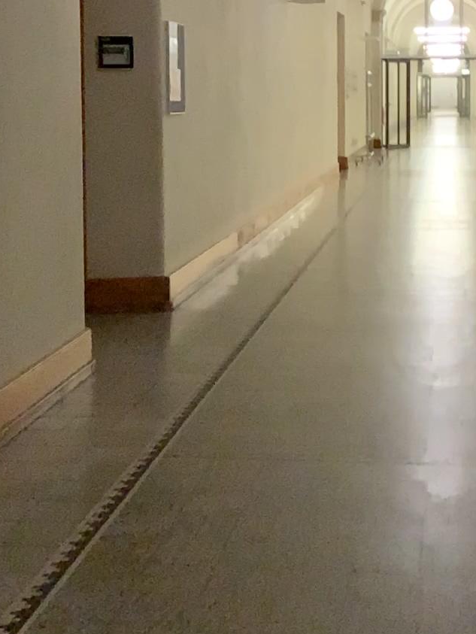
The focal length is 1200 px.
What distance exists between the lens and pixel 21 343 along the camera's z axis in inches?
201

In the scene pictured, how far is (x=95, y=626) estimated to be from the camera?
127 inches

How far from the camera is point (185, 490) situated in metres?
4.20

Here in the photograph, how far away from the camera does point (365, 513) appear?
3960 mm

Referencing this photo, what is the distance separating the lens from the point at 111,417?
507cm

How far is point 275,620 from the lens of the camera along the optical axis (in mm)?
3230
